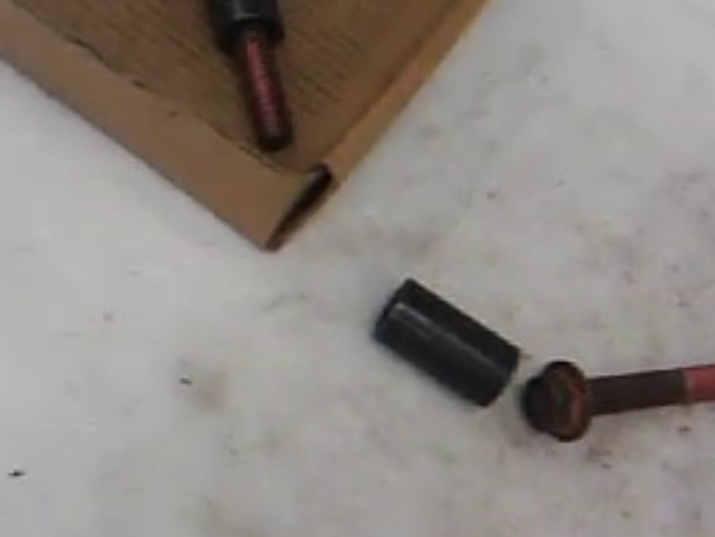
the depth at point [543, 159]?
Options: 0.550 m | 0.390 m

0.390 m

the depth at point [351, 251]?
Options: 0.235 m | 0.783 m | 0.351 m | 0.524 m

0.351 m

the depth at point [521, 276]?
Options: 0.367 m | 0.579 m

0.367 m

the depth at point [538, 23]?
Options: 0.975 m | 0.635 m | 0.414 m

0.414 m

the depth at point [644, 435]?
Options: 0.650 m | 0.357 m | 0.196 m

0.357 m

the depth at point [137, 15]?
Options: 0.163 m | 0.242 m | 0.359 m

0.359 m

